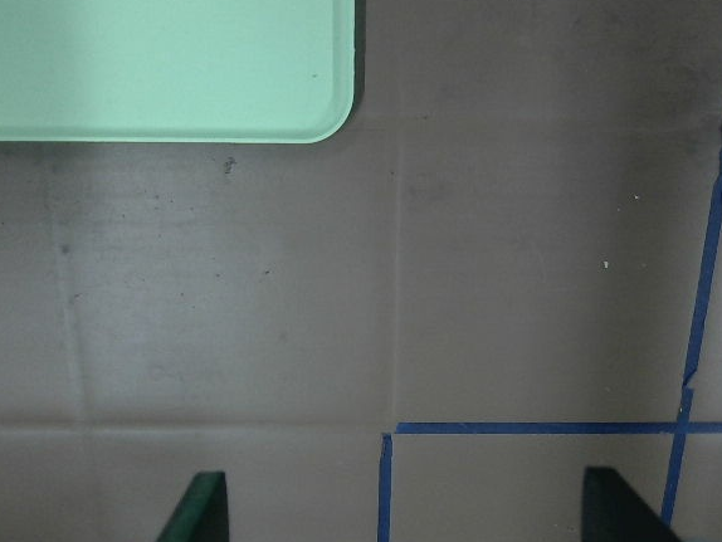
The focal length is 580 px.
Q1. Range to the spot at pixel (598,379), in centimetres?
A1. 46.2 cm.

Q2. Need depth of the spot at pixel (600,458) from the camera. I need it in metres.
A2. 0.481 m.

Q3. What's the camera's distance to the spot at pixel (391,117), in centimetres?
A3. 40.8 cm.

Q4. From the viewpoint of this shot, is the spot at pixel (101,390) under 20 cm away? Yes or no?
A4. No.

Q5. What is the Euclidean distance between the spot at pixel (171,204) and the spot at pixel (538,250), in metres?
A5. 0.271 m.

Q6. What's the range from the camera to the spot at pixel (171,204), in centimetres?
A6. 42.1 cm.

